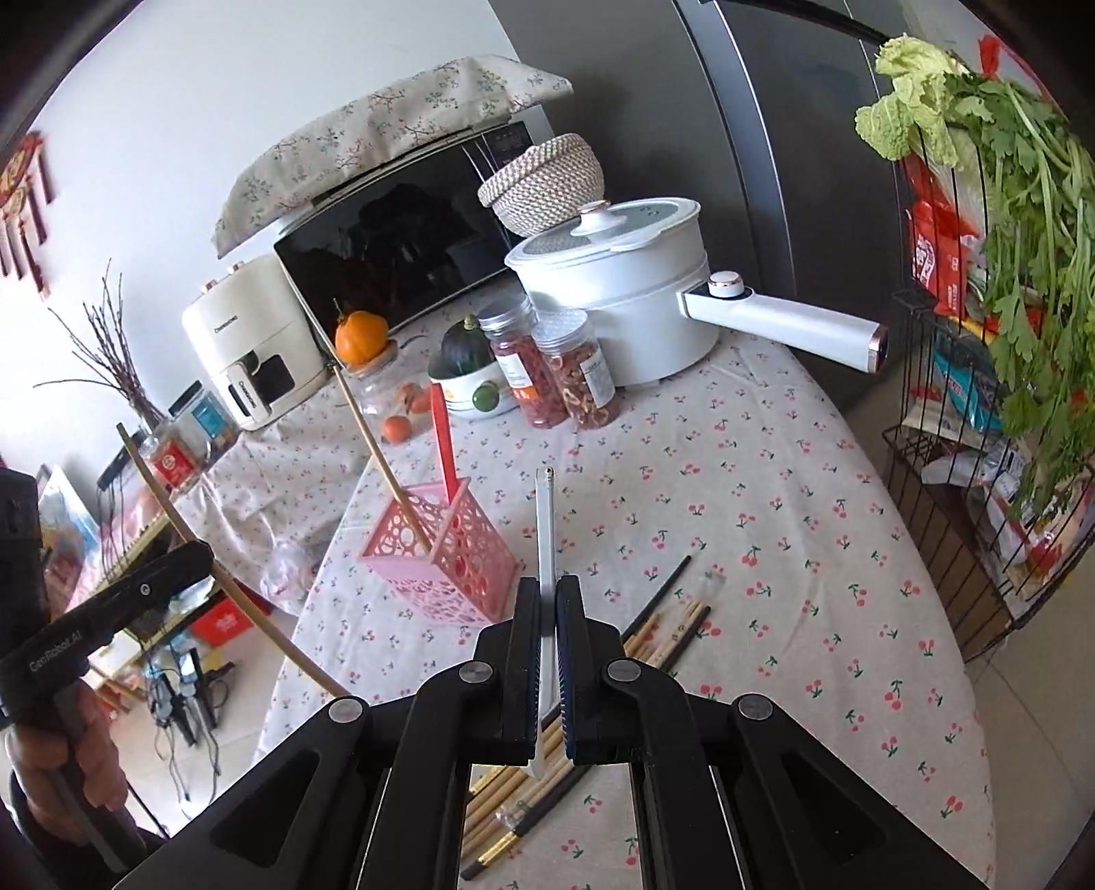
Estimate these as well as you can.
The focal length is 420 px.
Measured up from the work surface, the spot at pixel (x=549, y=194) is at twenty-three centimetres.
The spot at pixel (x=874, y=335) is ten centimetres above the work surface.
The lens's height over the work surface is twenty-seven centimetres.
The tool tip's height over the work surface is sixteen centimetres.
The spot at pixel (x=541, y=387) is five centimetres above the work surface.
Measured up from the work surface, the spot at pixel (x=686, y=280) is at twelve centimetres.
